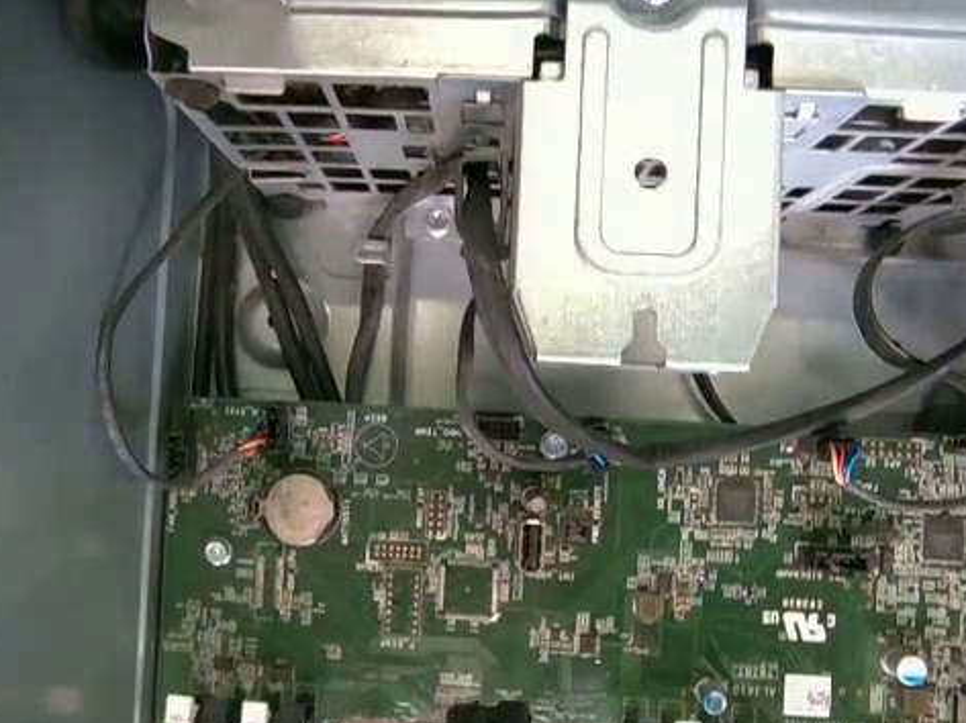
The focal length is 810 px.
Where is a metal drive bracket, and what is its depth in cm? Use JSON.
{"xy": [644, 231], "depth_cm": 14.8}
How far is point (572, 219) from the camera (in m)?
0.149
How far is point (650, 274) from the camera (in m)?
0.148
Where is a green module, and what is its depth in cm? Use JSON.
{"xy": [754, 640], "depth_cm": 22.6}
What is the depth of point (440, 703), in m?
0.229
